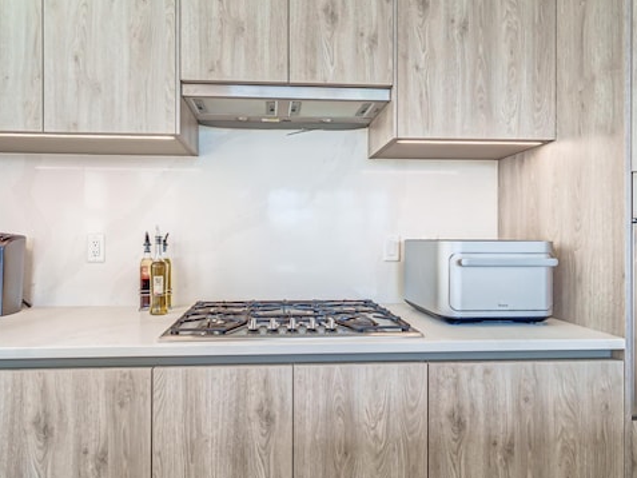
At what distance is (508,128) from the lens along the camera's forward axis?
1.42m

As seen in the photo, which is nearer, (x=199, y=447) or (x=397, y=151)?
(x=199, y=447)

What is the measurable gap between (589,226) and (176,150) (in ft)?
5.01

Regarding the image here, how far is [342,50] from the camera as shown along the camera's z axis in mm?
1338

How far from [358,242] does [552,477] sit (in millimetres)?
1039

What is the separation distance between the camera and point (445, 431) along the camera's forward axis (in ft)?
3.78

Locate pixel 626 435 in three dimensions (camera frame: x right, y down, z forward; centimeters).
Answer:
(92, 59, 122)

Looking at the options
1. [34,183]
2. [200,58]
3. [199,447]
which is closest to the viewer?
[199,447]

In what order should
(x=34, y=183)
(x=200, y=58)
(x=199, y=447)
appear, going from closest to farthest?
(x=199, y=447), (x=200, y=58), (x=34, y=183)

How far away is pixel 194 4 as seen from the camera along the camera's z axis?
4.16 ft

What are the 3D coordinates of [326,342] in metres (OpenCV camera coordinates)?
(0.02, 0.30, 1.11)

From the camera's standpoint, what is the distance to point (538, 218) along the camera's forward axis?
1568mm

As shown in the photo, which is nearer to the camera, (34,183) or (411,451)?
(411,451)

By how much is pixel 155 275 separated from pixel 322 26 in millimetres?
1110

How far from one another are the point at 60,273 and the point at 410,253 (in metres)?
1.51

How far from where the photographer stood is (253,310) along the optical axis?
147cm

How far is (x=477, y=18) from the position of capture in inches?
54.7

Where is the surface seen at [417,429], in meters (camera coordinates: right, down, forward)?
(0.28, 0.55, 1.14)

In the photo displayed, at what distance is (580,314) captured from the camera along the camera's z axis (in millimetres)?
1375

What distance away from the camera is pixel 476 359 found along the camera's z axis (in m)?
1.18

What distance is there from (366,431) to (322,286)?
0.73 metres

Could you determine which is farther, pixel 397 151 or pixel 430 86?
pixel 397 151

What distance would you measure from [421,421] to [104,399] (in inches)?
35.6
